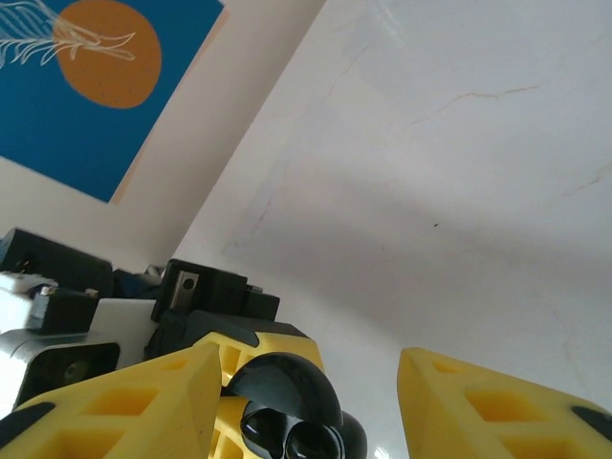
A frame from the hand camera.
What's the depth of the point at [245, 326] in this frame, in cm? 16.6 centimetres
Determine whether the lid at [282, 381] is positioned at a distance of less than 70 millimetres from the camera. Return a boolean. False
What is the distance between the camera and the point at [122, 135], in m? 0.645 metres
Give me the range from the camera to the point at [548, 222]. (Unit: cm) 26.8 centimetres
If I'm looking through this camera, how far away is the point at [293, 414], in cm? 11.8 centimetres
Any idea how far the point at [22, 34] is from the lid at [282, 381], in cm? 66.2 centimetres
